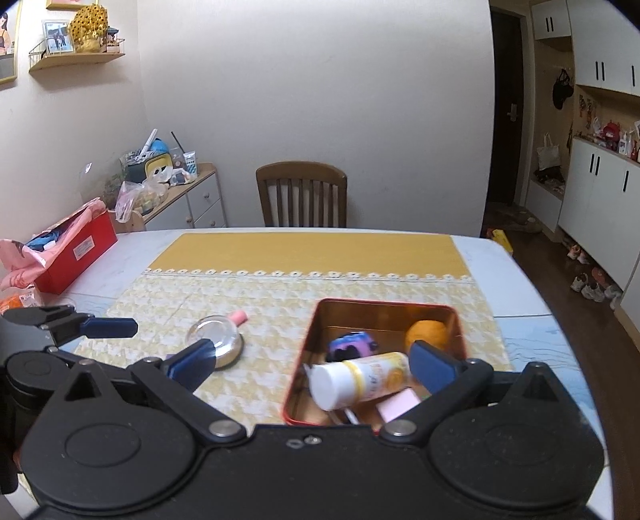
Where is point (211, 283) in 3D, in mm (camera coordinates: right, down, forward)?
(-196, 19, 544)

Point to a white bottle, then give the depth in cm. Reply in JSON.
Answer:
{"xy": [360, 378], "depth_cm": 26.4}

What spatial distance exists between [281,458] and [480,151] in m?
1.44

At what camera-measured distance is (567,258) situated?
6.007 ft

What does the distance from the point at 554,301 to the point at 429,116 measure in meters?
1.40

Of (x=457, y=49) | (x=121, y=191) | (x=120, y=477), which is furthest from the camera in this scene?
(x=457, y=49)

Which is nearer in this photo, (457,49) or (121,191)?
(121,191)

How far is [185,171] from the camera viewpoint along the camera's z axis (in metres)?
1.13

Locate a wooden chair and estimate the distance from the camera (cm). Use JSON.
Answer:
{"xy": [302, 194], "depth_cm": 130.3}

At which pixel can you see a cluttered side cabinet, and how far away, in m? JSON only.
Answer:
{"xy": [180, 200], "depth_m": 1.029}

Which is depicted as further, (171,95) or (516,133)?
(516,133)

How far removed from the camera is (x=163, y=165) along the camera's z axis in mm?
1094

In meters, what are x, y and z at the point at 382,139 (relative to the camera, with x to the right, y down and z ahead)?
(0.294, -0.577, 1.170)

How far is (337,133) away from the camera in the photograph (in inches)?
46.48

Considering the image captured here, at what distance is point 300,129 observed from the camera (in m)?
1.19

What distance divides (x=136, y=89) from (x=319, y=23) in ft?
2.97

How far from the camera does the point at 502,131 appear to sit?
7.508 ft

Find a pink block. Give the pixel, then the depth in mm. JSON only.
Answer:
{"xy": [398, 404], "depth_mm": 286}

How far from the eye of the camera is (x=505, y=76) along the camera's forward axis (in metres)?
1.96

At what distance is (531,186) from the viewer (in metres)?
2.32

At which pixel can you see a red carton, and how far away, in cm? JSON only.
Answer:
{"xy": [76, 252], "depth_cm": 60.8}

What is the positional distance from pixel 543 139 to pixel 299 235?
2936mm

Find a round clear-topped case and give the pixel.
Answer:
[216,338]
